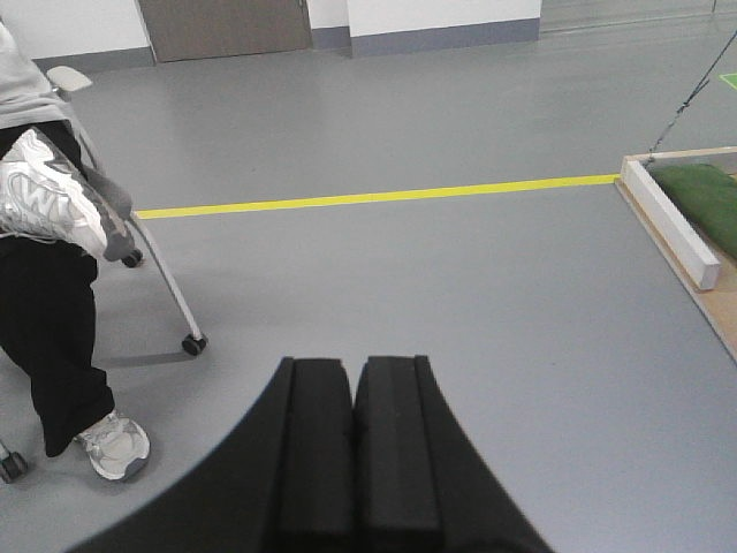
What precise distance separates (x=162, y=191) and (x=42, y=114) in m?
1.103

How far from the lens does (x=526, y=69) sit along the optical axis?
263.6 cm

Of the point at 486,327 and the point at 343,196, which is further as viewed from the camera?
the point at 343,196

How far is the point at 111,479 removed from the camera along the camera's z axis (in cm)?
112.4

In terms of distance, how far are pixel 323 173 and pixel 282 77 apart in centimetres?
109.2

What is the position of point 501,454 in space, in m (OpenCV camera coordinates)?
(0.276, 0.385, 1.085)

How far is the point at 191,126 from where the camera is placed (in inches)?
101.50

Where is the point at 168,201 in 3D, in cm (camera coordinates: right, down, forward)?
(-66.5, -17.7, 204.6)

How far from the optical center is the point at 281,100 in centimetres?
270.0

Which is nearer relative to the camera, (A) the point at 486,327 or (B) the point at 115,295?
(A) the point at 486,327

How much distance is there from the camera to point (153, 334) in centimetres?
147.7

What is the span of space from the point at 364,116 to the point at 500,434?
163.0 cm

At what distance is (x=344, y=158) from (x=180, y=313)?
91.0 cm

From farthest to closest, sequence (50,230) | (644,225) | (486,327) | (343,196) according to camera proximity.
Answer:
(343,196)
(644,225)
(486,327)
(50,230)

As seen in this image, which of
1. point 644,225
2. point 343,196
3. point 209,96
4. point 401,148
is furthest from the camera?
point 209,96

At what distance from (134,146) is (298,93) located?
2.610 feet

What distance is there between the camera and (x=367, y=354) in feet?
4.455

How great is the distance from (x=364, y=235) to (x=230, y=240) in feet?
1.386

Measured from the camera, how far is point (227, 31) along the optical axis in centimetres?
324.7

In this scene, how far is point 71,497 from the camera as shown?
1122mm

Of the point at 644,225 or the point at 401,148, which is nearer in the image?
the point at 644,225

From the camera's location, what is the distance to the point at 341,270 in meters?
1.598

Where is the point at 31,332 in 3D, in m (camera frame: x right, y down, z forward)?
(-0.566, 0.143, 1.009)
